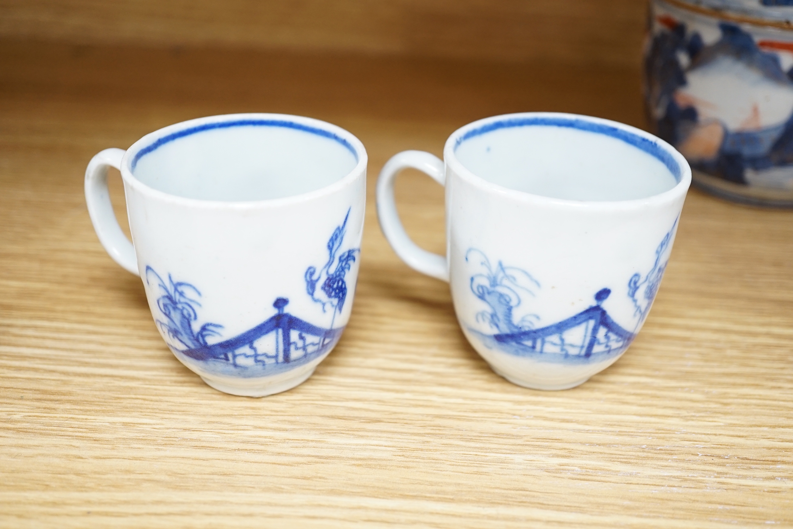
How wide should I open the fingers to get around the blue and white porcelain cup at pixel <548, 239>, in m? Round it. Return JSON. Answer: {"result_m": 0.07}
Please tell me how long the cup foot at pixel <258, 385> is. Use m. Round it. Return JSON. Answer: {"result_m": 0.03}
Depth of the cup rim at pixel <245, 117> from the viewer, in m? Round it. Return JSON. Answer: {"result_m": 0.31}
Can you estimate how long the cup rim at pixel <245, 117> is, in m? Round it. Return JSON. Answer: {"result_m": 0.06}
